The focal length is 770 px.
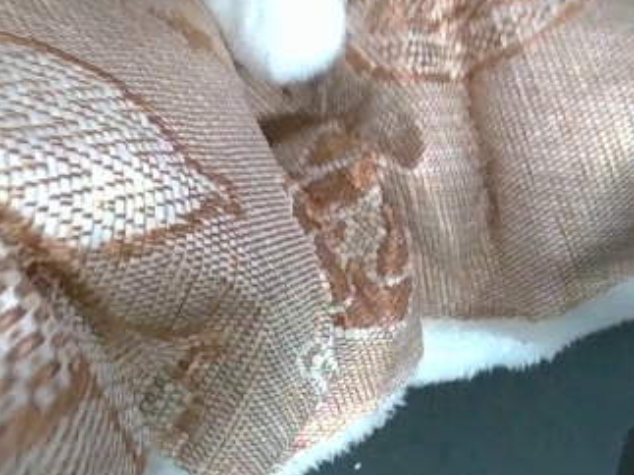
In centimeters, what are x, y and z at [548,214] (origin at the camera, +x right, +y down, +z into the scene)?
(5.7, -0.6, 19.2)

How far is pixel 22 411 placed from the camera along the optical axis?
87 mm

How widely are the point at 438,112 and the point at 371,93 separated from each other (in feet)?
0.057

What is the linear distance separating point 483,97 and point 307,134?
4.5 centimetres

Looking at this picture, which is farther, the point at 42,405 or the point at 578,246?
the point at 578,246

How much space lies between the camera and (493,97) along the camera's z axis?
7.49 inches

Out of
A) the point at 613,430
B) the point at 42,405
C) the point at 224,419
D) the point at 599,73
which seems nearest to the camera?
the point at 42,405

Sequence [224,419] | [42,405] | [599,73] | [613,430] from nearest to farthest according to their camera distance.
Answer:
[42,405], [224,419], [599,73], [613,430]

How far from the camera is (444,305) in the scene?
0.704 ft

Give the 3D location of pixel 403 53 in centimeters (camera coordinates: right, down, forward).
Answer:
(2.2, -4.6, 19.3)

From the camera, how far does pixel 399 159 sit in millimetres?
192

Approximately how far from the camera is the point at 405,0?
0.192m

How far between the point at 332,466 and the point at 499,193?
160 millimetres

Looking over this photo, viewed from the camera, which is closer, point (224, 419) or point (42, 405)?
point (42, 405)

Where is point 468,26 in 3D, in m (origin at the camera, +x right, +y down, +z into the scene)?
(0.037, -0.052, 0.191)

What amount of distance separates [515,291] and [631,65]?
6.3cm

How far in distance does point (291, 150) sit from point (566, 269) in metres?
0.075

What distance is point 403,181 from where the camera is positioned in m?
0.192

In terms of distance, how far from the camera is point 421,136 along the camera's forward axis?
7.53 inches

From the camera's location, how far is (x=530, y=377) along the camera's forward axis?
0.354m

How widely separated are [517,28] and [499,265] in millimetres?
60

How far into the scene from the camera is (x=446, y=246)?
0.201 m
